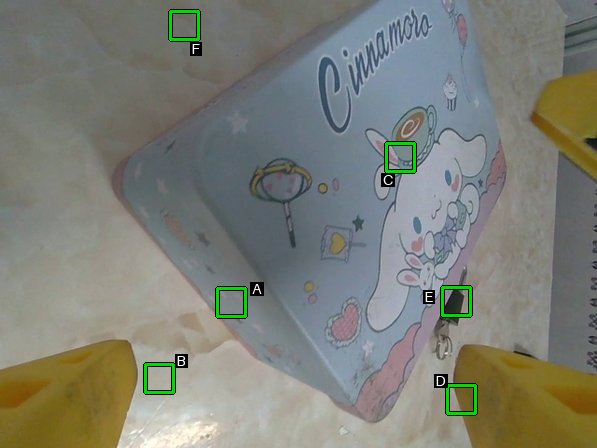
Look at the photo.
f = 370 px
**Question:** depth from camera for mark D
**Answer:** 9.3 centimetres.

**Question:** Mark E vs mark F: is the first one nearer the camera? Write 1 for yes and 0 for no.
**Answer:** 0

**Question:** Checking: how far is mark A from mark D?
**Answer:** 8.4 centimetres.

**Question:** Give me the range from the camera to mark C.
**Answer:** 14.4 centimetres.

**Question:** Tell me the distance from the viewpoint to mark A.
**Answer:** 14.1 centimetres.

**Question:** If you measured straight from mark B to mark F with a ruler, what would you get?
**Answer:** 15.6 centimetres.

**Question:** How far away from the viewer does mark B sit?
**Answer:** 15.8 centimetres.

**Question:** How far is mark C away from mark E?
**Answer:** 22.2 centimetres.

